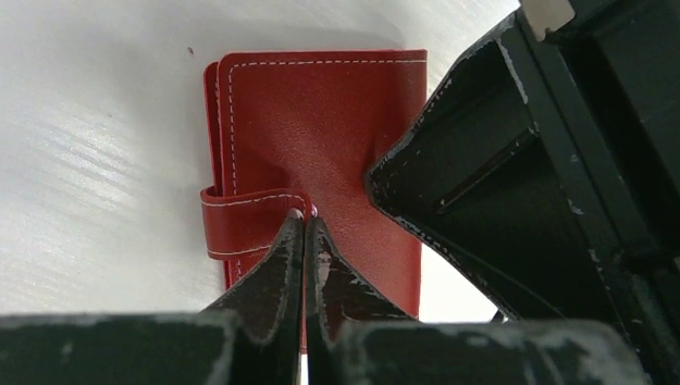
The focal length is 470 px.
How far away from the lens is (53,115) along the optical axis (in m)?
0.138

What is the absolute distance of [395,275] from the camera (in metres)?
0.182

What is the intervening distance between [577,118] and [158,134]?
4.81 inches

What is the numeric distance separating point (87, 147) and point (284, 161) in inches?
2.48

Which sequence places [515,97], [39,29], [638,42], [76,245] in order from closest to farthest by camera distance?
[638,42] < [515,97] < [39,29] < [76,245]

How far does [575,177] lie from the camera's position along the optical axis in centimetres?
7.9

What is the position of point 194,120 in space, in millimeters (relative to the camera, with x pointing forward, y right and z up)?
(153, -49, 24)

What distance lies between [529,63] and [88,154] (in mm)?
129

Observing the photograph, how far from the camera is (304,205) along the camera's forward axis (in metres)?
0.154

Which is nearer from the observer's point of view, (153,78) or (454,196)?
(454,196)

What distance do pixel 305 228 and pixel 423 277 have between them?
0.088m

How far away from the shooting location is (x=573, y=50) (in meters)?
0.080

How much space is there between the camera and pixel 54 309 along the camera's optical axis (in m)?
0.155

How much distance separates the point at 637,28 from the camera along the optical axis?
0.221ft

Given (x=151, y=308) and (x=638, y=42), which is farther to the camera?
(x=151, y=308)

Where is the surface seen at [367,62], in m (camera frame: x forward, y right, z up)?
(0.151, 0.009, 0.042)

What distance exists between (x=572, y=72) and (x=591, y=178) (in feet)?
0.058

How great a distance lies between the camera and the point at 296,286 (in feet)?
0.295

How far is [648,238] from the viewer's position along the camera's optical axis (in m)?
0.073

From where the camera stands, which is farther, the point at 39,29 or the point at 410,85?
the point at 410,85

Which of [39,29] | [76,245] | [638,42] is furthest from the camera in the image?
[76,245]

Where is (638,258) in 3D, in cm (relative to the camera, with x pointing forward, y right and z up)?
(7.5, 4.5, -1.0)

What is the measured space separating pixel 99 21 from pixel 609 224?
5.55 inches
